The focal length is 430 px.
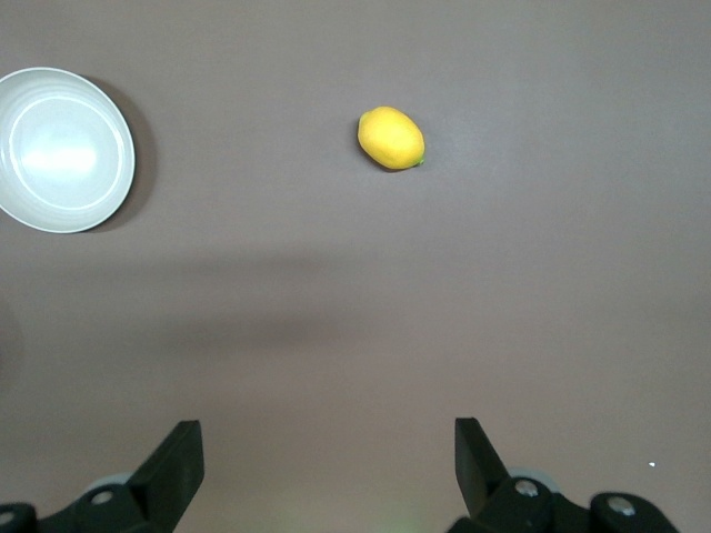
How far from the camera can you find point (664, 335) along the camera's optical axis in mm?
600

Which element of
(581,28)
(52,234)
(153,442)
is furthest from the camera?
(153,442)

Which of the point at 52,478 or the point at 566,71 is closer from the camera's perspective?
the point at 566,71

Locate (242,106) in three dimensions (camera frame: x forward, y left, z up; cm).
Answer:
(54.1, 14.6, 20.5)

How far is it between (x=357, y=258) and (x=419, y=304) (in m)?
0.107

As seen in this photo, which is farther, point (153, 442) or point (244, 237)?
point (153, 442)

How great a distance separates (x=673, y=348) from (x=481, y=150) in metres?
0.395

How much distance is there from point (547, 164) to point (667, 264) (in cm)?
22.0

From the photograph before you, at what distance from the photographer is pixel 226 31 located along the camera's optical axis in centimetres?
52.3

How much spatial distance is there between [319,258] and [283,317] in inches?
3.79

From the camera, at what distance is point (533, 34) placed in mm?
525

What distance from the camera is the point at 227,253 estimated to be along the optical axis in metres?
0.576

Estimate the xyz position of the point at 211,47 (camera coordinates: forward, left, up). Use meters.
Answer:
(0.527, 0.181, 0.273)

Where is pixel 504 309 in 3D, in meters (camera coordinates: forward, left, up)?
(0.592, -0.202, -0.057)

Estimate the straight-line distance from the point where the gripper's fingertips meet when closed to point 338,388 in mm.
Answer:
462

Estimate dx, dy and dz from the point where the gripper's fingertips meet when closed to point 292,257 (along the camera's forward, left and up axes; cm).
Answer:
(41.4, 7.7, 7.5)

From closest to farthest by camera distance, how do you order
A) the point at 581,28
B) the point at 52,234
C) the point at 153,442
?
the point at 581,28
the point at 52,234
the point at 153,442

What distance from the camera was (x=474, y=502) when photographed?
0.399 feet

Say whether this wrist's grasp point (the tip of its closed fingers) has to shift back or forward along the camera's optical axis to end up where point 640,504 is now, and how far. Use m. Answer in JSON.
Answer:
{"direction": "back", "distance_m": 0.070}

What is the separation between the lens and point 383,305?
1.938 ft

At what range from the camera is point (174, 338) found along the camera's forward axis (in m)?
0.599

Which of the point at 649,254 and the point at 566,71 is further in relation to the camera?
the point at 649,254

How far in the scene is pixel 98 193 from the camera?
0.551 metres

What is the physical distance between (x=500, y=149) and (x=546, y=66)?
0.113 meters

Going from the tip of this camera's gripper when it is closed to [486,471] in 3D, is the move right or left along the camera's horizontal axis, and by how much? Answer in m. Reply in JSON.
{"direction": "right", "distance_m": 0.045}

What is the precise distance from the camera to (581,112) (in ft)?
1.782

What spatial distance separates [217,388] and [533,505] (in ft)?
1.907
